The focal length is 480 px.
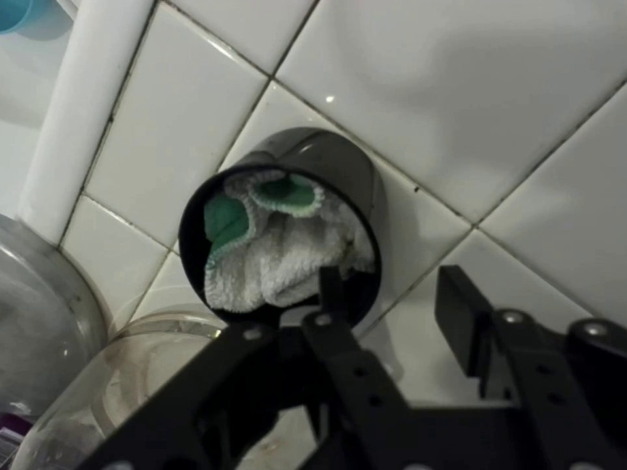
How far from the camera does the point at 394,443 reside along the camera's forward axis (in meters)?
0.076

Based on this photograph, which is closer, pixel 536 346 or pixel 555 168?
pixel 536 346

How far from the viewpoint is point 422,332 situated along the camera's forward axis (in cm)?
25.1

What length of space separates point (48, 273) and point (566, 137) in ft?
0.878

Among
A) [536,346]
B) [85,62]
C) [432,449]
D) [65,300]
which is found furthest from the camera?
[65,300]

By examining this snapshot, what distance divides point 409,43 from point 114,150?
0.150 metres

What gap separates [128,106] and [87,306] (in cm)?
12.5

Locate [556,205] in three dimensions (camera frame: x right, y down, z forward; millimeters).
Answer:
(104, -12, 206)

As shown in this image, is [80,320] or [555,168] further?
[80,320]

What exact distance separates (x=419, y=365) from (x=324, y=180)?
0.148m

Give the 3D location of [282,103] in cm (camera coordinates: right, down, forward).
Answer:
(-1.4, -5.8, 21.0)

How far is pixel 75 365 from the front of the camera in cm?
28.9

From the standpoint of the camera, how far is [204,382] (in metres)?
0.100

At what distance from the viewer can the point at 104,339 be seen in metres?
0.295

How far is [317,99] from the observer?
0.207m

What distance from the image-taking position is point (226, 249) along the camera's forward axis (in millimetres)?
178

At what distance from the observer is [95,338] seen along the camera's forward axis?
28.6 cm

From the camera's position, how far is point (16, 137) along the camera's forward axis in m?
0.435

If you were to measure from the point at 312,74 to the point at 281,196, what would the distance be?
0.211 ft

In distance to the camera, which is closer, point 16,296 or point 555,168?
point 555,168

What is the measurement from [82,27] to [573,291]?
252mm

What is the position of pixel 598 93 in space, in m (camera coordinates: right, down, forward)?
(0.108, -0.054, 0.183)

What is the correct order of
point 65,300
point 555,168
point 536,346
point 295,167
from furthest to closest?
1. point 65,300
2. point 555,168
3. point 295,167
4. point 536,346
